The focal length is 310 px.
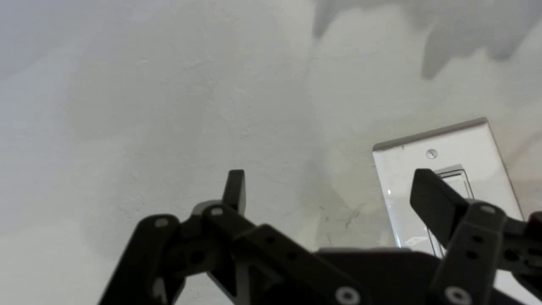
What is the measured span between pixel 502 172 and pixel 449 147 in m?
0.035

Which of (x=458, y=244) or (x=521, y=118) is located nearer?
(x=458, y=244)

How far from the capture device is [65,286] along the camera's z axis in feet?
1.173

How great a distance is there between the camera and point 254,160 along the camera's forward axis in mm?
284

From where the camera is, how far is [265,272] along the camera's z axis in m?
0.085

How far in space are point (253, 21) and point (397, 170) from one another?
19.6cm

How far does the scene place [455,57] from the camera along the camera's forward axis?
0.226 meters

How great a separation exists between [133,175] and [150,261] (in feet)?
0.907

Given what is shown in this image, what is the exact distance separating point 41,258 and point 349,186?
38.1 cm

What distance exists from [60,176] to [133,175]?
0.386 feet

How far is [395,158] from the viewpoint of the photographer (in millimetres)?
230

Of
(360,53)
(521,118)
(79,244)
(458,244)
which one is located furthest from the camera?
(79,244)

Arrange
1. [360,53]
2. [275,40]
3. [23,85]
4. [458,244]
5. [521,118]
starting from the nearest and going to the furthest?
[458,244] → [521,118] → [360,53] → [275,40] → [23,85]

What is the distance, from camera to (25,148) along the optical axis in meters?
0.415

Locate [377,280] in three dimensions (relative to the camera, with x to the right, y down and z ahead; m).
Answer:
(0.029, 0.035, 0.085)

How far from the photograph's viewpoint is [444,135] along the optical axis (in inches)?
8.65

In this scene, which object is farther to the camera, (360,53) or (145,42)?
(145,42)

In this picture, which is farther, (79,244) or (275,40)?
(79,244)

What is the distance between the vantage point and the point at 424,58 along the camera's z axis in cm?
23.5

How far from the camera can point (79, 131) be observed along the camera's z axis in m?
0.381

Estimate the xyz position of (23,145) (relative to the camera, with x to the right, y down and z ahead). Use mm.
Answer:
(-334, -11, 417)

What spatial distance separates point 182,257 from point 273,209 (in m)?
0.163

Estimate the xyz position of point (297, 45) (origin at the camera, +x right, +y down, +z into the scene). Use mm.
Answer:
(23, -98, 282)
